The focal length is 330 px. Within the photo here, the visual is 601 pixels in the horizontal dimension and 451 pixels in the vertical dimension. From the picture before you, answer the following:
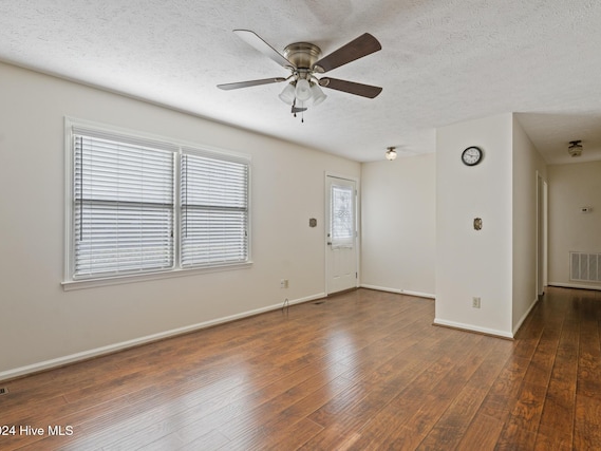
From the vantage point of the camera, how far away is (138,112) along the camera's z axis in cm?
341

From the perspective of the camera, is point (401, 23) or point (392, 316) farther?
point (392, 316)

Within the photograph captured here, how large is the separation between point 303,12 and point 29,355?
328 centimetres

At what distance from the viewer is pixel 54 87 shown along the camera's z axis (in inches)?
115

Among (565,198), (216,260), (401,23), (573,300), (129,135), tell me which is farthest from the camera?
(565,198)

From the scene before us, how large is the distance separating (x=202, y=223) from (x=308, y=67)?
2265 mm

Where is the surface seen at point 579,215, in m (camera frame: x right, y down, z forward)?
(5.31, -0.18, 6.11)

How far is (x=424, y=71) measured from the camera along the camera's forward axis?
2.58 meters

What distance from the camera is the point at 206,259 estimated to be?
13.0 ft

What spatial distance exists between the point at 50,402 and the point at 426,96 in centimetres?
385

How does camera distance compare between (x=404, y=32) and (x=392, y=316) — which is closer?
(x=404, y=32)

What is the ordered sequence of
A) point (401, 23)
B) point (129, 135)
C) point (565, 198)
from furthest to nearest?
point (565, 198)
point (129, 135)
point (401, 23)

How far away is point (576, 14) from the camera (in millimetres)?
1828

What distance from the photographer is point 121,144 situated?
328 cm

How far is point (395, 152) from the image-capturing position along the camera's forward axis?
5208mm

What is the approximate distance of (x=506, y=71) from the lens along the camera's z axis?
8.31ft

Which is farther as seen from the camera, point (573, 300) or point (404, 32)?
point (573, 300)

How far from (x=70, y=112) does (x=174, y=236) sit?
1444 millimetres

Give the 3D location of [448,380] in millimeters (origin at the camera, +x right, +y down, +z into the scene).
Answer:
(1166, 1222, 2574)

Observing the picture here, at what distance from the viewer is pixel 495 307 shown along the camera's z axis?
3.56 m

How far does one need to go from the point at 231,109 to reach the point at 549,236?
6.52 meters

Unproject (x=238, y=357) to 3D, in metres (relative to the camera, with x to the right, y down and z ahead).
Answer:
(-0.57, 1.21, 3.09)

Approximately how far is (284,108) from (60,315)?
9.18ft
